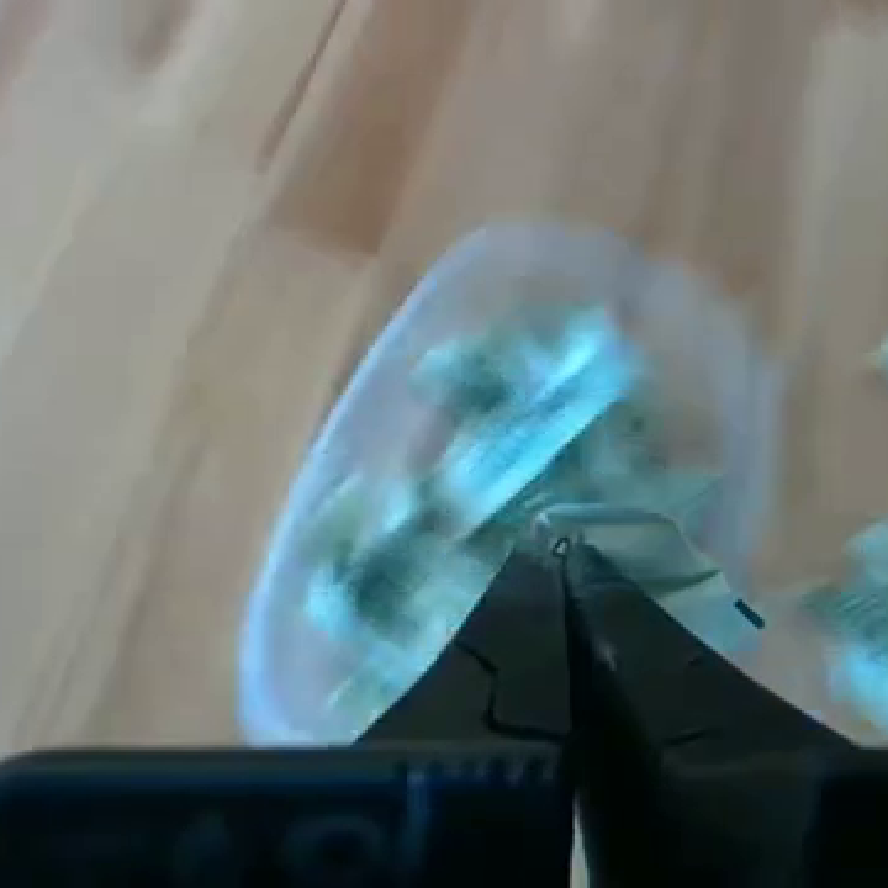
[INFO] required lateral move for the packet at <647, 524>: Right.
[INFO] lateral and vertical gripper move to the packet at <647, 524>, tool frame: Right 0.030 m and down 0.034 m.
